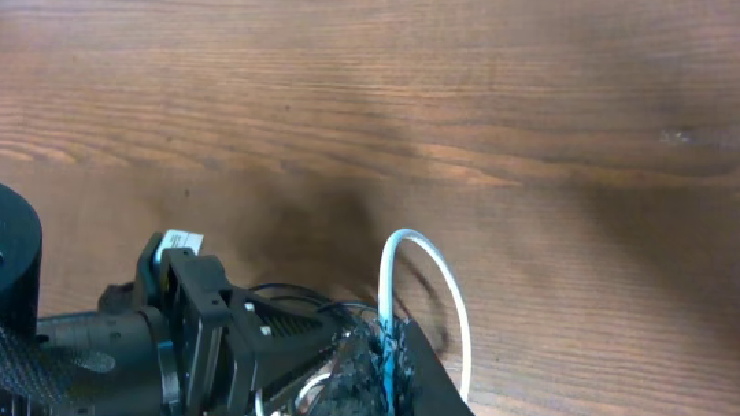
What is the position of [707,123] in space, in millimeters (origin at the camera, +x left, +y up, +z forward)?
(-246, 62, 317)

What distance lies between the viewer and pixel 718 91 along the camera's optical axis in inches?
12.67

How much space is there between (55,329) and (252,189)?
0.759ft

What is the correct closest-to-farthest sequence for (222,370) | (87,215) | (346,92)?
(222,370) → (346,92) → (87,215)

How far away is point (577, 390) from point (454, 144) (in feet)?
0.651

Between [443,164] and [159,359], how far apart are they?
247mm

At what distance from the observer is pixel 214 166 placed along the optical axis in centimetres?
41.8

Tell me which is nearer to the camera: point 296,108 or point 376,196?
point 376,196

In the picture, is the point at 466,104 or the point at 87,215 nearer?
the point at 466,104

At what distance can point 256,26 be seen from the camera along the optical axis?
0.459 metres

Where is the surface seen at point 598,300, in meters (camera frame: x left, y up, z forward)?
(-0.156, -0.063, 0.301)

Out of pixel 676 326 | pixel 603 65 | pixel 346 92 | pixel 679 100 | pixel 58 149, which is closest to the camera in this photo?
pixel 676 326

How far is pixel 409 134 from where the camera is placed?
0.376 meters

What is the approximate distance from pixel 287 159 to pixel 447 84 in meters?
0.156

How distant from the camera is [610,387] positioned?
11.20 inches

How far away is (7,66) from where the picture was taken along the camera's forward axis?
544 millimetres

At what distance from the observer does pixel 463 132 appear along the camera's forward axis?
36.4 centimetres

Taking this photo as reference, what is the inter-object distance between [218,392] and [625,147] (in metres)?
0.315

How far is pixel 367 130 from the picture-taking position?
0.387 metres

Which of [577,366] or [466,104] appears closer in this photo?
[577,366]

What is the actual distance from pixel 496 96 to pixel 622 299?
181mm

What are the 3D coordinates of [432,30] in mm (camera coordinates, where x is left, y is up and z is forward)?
(-57, 163, 403)

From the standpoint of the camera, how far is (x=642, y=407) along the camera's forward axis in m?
0.277
